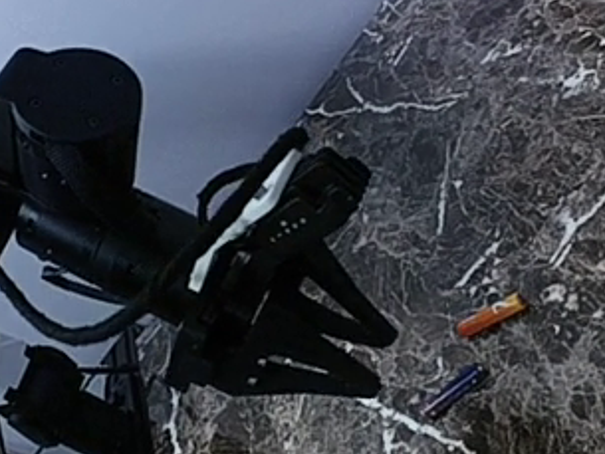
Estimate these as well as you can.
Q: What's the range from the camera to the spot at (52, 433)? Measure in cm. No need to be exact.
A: 61 cm from the camera.
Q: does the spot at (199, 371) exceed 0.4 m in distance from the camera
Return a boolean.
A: False
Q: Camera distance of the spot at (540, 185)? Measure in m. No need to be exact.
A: It's 0.41 m away.
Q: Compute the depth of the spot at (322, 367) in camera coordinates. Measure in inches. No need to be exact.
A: Approximately 13 in.
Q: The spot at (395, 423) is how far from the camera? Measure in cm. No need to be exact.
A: I'd say 40 cm.
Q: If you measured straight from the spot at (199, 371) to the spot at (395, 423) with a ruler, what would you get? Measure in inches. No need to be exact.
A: It comes to 5 in.
